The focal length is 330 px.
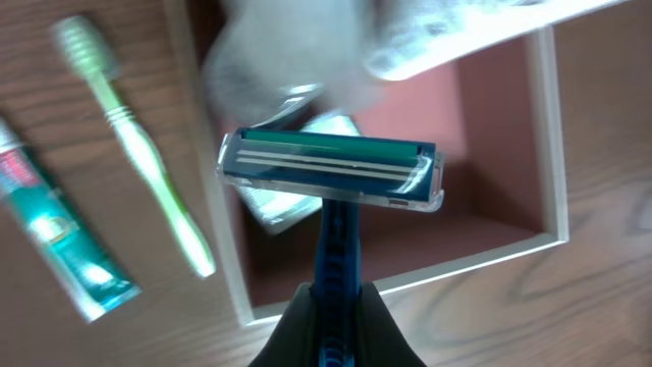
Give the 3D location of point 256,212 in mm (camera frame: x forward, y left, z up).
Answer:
(241, 53, -21)

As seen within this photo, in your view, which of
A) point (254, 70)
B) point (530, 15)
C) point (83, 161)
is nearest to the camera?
point (530, 15)

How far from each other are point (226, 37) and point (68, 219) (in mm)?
177

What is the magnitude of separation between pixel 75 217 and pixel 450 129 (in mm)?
286

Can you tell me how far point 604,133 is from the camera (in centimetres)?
30.2

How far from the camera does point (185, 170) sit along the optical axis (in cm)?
24.1

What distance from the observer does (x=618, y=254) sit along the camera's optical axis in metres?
0.32

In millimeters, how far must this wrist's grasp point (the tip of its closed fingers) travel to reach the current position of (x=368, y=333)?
33

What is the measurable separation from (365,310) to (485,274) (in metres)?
0.26

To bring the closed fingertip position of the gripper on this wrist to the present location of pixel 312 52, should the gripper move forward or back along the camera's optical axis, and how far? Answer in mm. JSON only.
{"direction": "forward", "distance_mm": 46}

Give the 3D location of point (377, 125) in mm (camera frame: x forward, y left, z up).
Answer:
(262, -39, 46)

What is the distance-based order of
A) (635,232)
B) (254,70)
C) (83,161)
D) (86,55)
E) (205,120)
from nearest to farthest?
(254,70) → (205,120) → (86,55) → (83,161) → (635,232)

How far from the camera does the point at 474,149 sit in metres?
0.27

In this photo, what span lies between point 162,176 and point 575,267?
1.220 feet

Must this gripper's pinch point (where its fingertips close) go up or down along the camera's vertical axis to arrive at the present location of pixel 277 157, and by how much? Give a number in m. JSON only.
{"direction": "up", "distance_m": 0.040}

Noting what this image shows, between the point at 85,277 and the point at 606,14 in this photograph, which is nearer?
the point at 85,277

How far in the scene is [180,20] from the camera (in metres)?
0.23

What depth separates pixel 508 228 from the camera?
0.23 m

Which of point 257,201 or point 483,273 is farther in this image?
point 483,273

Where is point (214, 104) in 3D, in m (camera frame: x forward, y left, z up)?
(0.154, 0.053, 0.037)

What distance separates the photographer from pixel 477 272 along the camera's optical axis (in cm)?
29.3

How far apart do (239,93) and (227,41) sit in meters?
0.02

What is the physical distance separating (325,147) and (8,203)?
0.849ft

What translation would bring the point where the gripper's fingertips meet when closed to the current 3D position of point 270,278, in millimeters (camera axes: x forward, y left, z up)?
(127, 38, -30)

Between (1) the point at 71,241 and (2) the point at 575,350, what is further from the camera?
(2) the point at 575,350

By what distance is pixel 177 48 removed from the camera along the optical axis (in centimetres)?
23.2

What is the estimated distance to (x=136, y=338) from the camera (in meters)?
0.25
